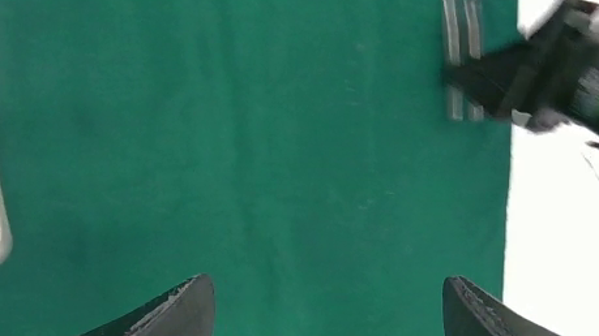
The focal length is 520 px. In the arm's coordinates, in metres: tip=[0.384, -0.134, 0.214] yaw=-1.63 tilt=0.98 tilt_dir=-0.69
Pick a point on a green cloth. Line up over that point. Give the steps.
Green cloth: at (212, 80)
Where the gripper would land: (117, 216)
Error right in the image ≈ 0.061 m
Error up in the image ≈ 0.082 m
Image right, in the arm's axes = (cos(yaw), sin(yaw)) = (cos(-1.63), sin(-1.63)) = (-0.059, -0.998)
Image up, in the arm's axes = (-sin(yaw), cos(yaw)) = (0.998, -0.059)
Move = error right · image right + error up · image up = 0.061 · (-0.059, -0.998) + 0.082 · (0.998, -0.059) = (0.078, -0.066) m
Target = tip + move = (0.384, -0.134) + (0.078, -0.066) = (0.462, -0.200) m
Distance to move = √(0.078² + (-0.066)²) = 0.102 m
Lined up to begin with (within 0.02 m)? 0.102 ≥ 0.02, so no
